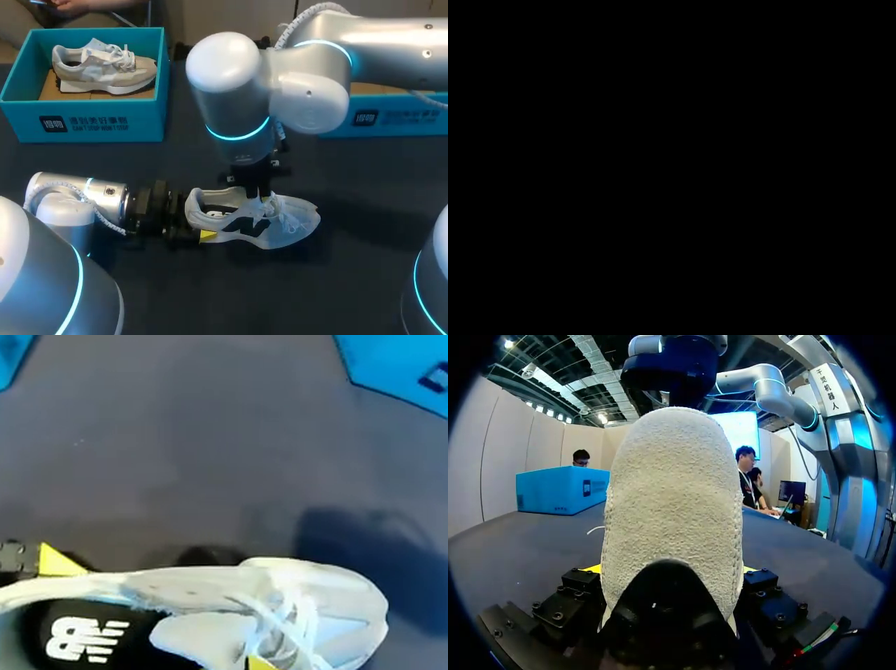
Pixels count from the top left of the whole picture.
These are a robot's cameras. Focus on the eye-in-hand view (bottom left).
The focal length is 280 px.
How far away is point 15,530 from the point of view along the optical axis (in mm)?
199

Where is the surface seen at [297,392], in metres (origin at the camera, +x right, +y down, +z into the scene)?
(0.077, -0.122, 0.279)

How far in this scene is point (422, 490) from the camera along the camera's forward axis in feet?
0.899

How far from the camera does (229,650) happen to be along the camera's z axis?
0.328ft

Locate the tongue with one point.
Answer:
(215,642)

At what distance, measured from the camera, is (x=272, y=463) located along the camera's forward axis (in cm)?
24.9

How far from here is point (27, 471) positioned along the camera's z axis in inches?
8.50

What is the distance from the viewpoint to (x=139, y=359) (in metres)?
0.265

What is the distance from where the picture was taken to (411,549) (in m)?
0.249

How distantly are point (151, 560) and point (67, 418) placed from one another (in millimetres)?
166

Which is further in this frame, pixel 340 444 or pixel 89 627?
pixel 340 444

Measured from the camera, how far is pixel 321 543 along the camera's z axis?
235 millimetres

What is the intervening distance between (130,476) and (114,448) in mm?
32

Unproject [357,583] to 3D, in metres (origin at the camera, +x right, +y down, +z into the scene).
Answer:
(0.094, 0.054, 0.174)

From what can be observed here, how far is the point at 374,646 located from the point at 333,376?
0.294 m

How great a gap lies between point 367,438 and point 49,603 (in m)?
0.335

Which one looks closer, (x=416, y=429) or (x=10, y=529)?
(x=10, y=529)

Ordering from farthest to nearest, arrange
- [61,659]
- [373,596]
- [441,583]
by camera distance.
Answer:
[441,583] → [373,596] → [61,659]
